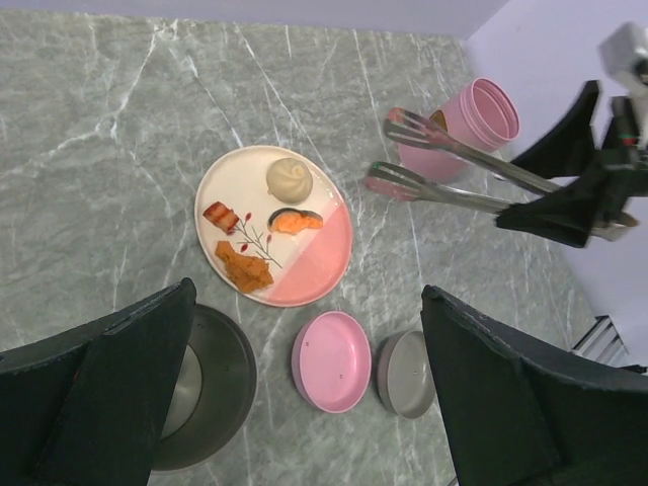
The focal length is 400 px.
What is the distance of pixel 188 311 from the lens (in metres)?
0.144

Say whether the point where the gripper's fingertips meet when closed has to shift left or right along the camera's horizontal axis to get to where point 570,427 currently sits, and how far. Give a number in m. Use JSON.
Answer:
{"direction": "right", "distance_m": 0.043}

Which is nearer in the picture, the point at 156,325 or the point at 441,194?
the point at 156,325

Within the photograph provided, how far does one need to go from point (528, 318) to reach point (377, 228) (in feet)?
1.166

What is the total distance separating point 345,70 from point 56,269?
52.0cm

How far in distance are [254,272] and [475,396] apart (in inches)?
13.30

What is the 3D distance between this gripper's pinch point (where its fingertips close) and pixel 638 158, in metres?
0.291

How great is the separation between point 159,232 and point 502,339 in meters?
0.398

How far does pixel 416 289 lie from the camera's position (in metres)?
0.591

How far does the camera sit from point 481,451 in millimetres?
92

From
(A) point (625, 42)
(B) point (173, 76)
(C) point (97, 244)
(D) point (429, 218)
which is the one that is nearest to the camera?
(A) point (625, 42)

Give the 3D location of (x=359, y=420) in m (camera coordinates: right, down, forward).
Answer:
(0.045, 0.212, 0.477)

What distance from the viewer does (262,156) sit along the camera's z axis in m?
0.512

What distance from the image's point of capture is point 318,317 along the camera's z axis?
44.6cm

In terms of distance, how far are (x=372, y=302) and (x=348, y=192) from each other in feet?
0.531

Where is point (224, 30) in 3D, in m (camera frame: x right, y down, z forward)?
(-0.138, -0.302, 0.553)

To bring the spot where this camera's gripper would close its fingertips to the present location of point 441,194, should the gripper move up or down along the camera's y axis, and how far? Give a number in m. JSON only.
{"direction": "up", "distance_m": 0.067}

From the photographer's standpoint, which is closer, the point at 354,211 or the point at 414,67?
the point at 354,211

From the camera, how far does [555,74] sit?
0.818m

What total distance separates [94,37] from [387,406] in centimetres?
55.4

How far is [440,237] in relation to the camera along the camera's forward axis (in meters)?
0.656

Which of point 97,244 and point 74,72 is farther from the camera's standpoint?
point 74,72

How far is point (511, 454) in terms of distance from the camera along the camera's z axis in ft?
0.254

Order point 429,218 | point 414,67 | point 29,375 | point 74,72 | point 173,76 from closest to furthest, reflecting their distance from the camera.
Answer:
point 29,375 < point 74,72 < point 173,76 < point 429,218 < point 414,67

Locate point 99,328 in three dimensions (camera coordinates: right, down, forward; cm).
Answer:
(-5.5, 2.0, 9.7)

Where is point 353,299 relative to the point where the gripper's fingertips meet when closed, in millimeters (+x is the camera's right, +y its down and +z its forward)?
(47, 53, 378)

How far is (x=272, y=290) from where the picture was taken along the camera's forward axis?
462mm
